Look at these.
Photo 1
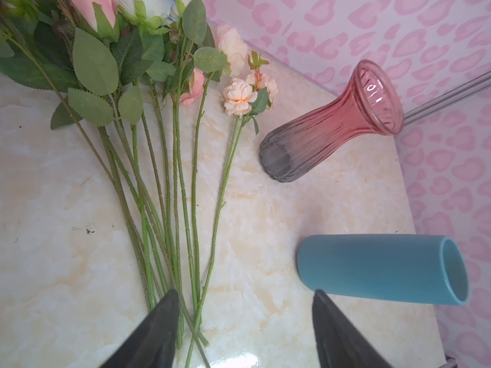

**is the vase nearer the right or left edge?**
right

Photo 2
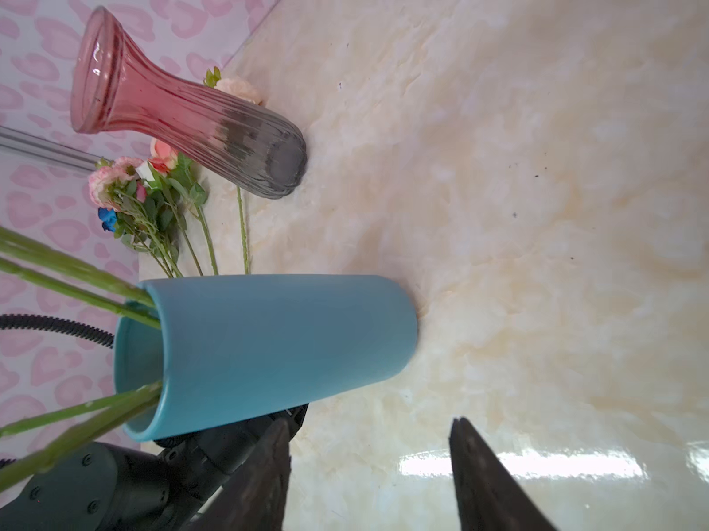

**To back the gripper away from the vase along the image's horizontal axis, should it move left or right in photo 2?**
right

